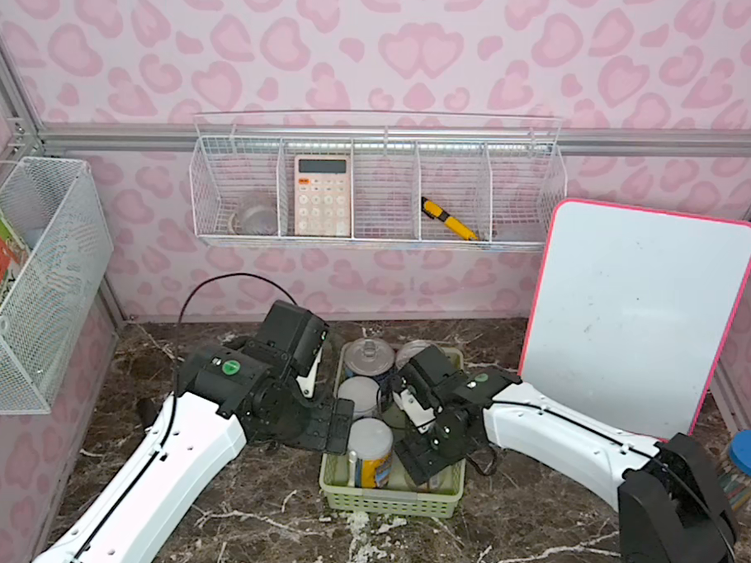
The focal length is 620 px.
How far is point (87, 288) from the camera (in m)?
0.93
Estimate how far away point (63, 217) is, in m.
0.82
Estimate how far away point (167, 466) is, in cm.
47.7
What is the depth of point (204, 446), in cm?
49.0
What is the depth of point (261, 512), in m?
0.96
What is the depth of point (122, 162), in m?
1.02
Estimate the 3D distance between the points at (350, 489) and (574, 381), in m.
0.39
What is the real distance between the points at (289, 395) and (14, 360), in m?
0.39
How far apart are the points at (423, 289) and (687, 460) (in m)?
0.75
